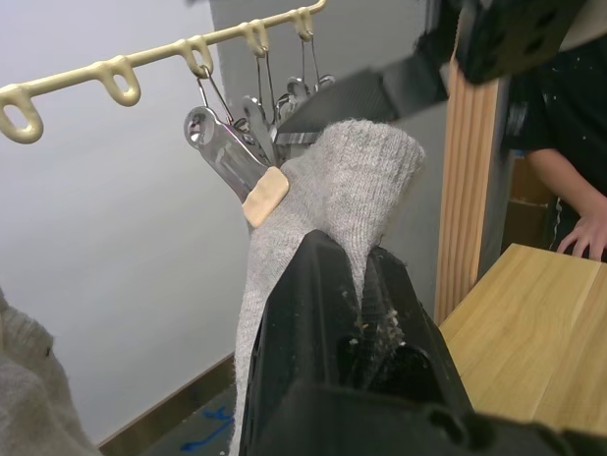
I need to know which of the spot at (527, 253) and the spot at (368, 149) is farther from the camera. Answer in JSON.
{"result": "spot at (527, 253)"}

depth check: the spot at (480, 148) vs the grey sock at (346, 193), which is farther
Answer in JSON.
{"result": "spot at (480, 148)"}

which is nearer, the spot at (505, 71) or the spot at (483, 304)
Answer in JSON.
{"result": "spot at (505, 71)"}

For this image, determine the depth of the spot at (344, 277). Measure in centimetres. Answer in JSON.
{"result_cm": 7.1}

Given 20 centimetres, is the spot at (359, 163) nearer the camera than that? Answer in JSON.
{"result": true}

